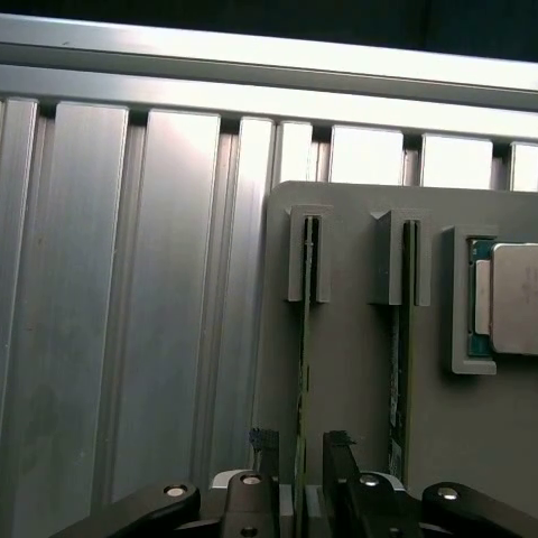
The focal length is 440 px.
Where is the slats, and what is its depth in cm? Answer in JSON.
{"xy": [91, 337], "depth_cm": 18.5}
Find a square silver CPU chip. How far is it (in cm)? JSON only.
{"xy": [537, 296], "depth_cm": 16.8}
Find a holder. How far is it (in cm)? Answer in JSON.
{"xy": [504, 450], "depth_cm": 17.9}
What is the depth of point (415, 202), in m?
0.184
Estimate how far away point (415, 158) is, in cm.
19.4
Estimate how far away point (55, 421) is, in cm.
18.2
